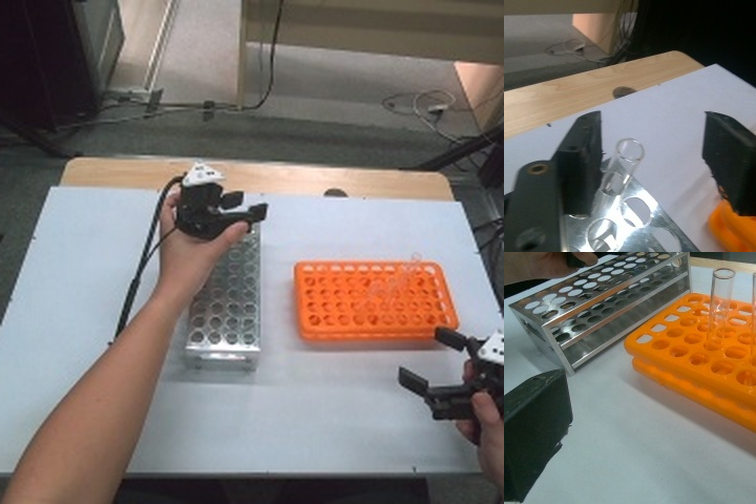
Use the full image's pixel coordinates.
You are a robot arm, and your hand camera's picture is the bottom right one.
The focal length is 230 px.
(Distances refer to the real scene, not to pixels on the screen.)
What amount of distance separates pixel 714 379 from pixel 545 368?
0.770 feet

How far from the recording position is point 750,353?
0.18 m

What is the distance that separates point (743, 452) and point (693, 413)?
0.185ft

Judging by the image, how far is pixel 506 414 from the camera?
0.06 metres

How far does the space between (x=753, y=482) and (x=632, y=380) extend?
158mm

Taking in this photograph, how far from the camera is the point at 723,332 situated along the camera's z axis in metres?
0.20

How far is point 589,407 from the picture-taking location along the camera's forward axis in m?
0.25

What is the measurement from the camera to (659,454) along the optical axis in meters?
0.19

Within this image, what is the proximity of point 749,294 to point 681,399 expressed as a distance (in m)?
0.24

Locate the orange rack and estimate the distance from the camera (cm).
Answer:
(738, 372), 16.6 cm

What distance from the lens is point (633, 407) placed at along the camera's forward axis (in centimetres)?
23.5

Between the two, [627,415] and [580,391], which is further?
[580,391]

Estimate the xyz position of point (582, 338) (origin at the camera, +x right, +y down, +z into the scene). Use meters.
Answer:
(-0.056, -0.047, 0.286)

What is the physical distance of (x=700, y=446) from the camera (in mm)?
184

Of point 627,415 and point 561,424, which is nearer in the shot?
point 561,424

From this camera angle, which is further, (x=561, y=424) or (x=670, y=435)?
(x=670, y=435)

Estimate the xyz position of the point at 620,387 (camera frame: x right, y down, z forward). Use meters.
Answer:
(-0.009, 0.010, 0.262)

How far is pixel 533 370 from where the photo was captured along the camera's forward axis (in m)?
0.33
